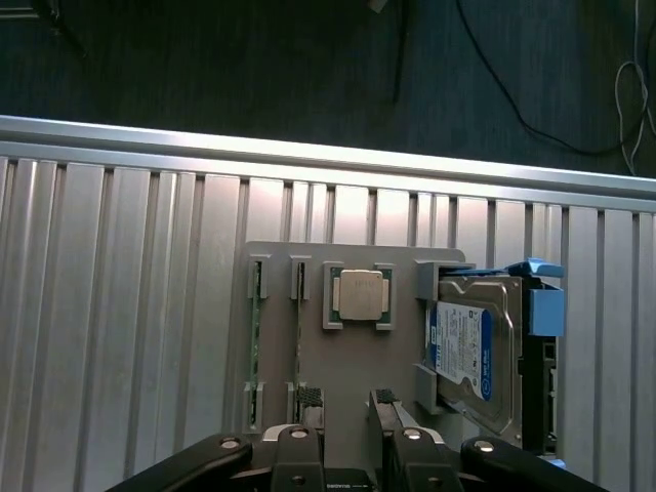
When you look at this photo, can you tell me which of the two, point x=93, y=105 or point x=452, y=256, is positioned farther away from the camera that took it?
point x=93, y=105
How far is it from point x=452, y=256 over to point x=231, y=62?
1.127 m
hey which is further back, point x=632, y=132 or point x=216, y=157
point x=632, y=132
